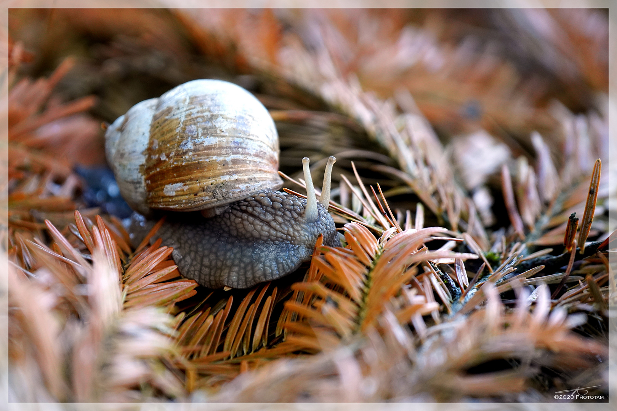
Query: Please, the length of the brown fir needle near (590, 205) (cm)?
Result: Estimated 1.8 centimetres.
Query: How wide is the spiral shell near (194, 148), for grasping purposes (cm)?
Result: About 3.9 centimetres, judging by the image.
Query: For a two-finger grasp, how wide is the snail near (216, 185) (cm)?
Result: Best guess: 3.8 centimetres.
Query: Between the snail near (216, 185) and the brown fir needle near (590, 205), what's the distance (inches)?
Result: roughly 3.0 inches
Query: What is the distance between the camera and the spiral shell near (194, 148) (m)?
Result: Estimated at 0.120 metres.
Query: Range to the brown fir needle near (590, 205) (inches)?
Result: It's about 4.0 inches away.
